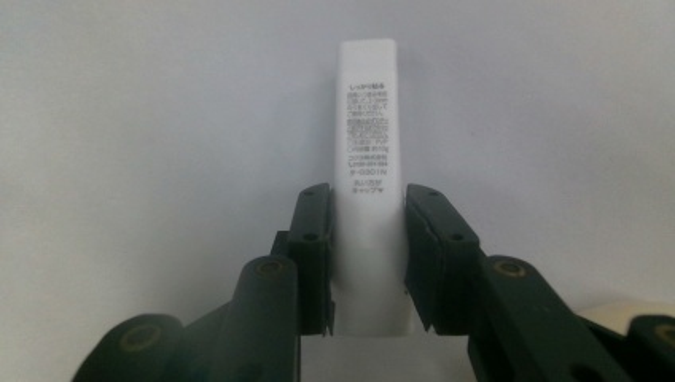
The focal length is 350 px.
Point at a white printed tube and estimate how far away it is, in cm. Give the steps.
Location: (373, 306)
Edges: (360, 42), (374, 334)
Span in the image = √((374 - 360)² + (334 - 42)²) = 292 px
Real span ≈ 7.5 cm
Depth = focal length · real span / span in the image = 350 · 7.5 / 292 = 9.0 cm
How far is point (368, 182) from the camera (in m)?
0.084
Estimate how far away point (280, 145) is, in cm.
12.8
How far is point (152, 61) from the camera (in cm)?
13.0
